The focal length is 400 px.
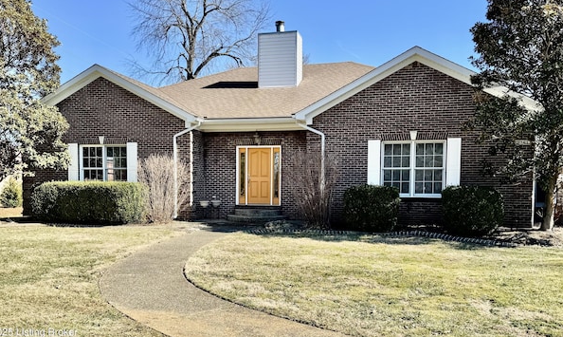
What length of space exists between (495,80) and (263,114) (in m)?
6.69

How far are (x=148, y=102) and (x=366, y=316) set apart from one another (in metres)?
10.8

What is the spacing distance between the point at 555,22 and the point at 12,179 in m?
20.7

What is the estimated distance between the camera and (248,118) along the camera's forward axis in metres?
12.7

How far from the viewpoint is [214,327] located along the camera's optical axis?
4.03 meters

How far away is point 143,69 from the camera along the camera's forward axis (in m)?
28.9

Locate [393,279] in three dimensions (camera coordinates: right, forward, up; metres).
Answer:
(1.59, 5.70, -1.57)

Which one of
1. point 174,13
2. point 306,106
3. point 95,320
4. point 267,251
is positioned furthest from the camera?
point 174,13

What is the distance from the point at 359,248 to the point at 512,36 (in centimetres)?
621

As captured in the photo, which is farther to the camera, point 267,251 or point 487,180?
point 487,180

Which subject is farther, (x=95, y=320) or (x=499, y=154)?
(x=499, y=154)

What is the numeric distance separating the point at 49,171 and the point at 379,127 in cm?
1080

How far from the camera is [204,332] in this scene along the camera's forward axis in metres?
3.89

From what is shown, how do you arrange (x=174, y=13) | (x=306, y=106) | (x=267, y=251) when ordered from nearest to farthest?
(x=267, y=251)
(x=306, y=106)
(x=174, y=13)

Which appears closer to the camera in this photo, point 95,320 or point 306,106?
point 95,320

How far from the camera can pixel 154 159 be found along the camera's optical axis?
12.1 meters

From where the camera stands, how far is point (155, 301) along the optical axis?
15.9ft

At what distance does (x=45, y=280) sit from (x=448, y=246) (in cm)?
740

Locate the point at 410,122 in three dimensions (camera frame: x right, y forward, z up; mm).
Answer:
(3704, 11474, 1303)

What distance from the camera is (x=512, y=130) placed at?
31.5 ft

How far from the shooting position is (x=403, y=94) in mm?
11543

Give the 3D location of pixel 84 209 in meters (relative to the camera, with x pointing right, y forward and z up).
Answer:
(-5.66, 11.65, -1.17)

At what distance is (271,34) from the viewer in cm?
1663
